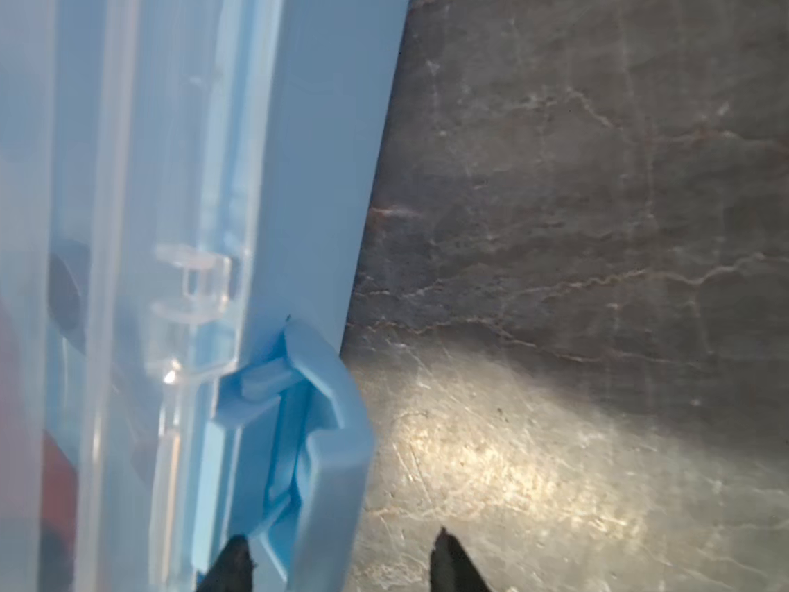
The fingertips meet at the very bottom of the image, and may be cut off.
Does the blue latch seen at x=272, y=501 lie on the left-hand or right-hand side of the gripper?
left

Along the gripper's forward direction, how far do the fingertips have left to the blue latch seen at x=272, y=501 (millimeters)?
12 millimeters

